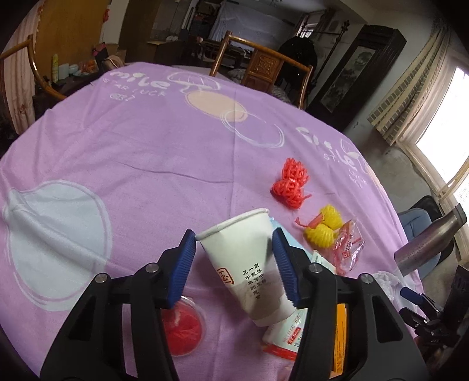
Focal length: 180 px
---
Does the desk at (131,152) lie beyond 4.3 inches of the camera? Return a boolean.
true
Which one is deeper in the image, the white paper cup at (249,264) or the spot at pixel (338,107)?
the spot at pixel (338,107)
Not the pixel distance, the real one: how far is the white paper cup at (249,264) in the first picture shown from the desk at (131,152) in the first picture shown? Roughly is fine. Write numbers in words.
eight inches
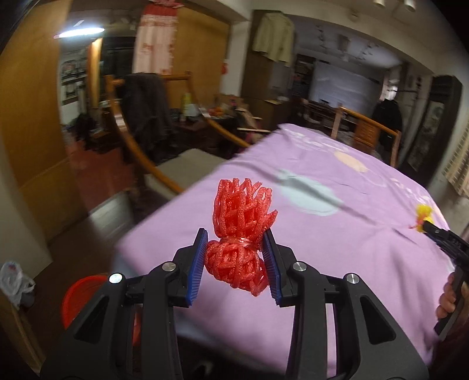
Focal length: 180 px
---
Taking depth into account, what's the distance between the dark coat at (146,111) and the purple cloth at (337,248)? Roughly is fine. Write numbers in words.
thirty-two inches
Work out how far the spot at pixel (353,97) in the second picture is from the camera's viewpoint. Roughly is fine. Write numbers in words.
one hundred forty-three inches
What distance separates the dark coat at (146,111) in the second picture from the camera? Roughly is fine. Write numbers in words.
twenty-six inches
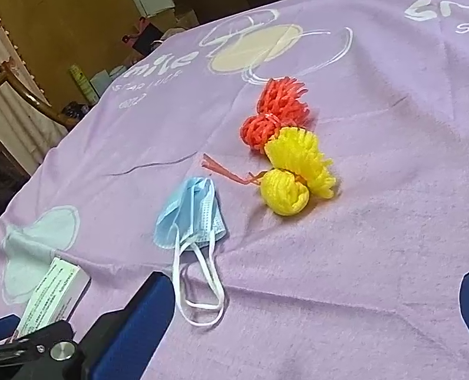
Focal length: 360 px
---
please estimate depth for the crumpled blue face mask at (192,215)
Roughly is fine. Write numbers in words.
ten inches
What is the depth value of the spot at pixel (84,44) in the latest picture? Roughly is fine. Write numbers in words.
eighty inches
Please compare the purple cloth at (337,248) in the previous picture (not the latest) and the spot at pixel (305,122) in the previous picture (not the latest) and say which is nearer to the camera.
the purple cloth at (337,248) in the previous picture (not the latest)
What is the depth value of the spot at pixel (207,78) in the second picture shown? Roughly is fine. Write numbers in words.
seventy-nine inches
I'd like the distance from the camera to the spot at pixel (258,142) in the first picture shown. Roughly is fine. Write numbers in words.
thirteen inches
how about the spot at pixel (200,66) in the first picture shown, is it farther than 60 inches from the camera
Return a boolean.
true
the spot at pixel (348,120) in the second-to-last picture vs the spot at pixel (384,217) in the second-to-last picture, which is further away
the spot at pixel (348,120) in the second-to-last picture
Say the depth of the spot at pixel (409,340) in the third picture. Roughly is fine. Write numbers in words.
six inches
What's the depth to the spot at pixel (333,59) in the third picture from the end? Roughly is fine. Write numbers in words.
sixty inches
